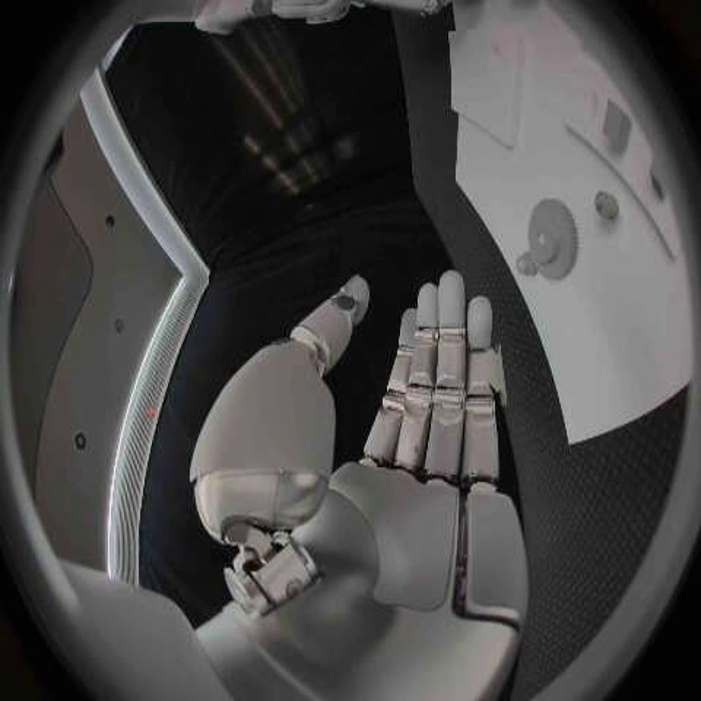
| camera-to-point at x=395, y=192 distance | 40.1 inches |
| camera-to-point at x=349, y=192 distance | 45.3 inches |
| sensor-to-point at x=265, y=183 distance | 40.1 inches |
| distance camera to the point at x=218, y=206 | 41.0 inches |
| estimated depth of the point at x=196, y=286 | 47.5 inches |
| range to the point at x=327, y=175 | 41.7 inches |
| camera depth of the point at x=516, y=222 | 6.7 inches |
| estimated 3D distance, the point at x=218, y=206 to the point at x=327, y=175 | 30.3 inches |
